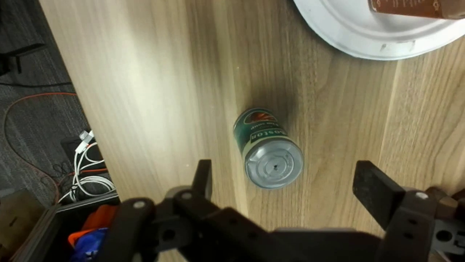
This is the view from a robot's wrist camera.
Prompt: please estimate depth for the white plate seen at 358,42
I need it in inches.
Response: approx. 8.3 in

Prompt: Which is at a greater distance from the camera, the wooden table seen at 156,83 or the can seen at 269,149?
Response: the wooden table

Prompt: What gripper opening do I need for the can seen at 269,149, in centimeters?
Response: approx. 4.1 cm

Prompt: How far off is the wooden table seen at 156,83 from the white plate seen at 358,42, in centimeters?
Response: approx. 16.7 cm

